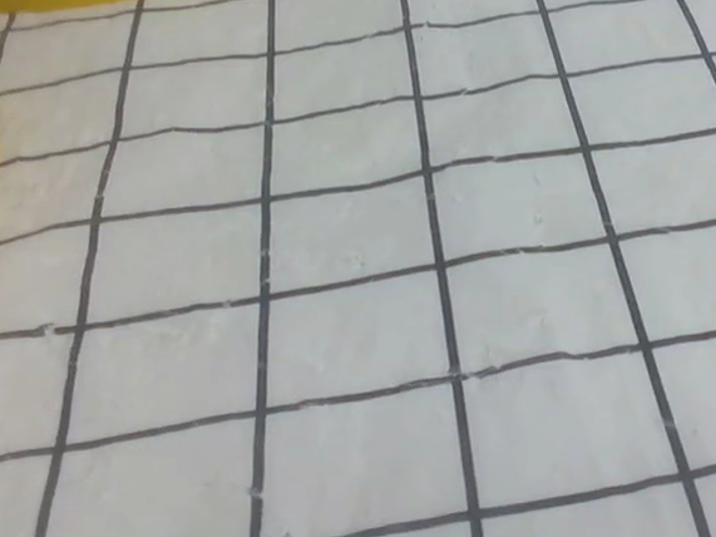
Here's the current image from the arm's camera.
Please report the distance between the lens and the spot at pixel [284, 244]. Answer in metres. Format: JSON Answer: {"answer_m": 0.330}
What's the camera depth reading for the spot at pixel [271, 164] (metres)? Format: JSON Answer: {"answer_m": 0.357}
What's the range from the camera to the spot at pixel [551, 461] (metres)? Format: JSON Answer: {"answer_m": 0.260}
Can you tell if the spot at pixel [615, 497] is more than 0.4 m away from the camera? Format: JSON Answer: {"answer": false}
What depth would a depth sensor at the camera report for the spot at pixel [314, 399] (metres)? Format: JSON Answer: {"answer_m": 0.287}
